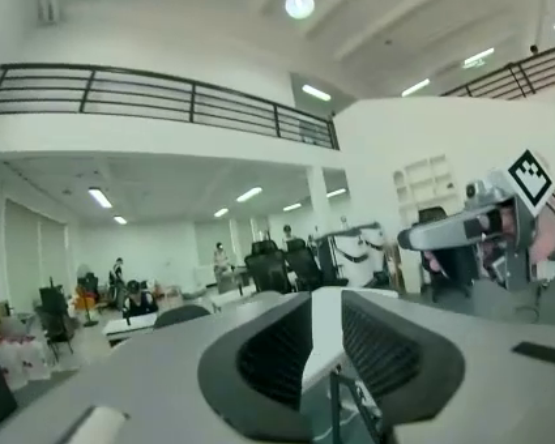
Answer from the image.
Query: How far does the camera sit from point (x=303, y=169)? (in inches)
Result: 154.5 in
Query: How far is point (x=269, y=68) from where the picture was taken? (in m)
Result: 3.729 m
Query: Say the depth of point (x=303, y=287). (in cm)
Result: 251.1 cm
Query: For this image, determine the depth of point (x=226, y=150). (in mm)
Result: 2867 mm
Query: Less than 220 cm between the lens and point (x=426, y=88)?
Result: nope
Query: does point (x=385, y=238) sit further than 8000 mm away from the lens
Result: nope
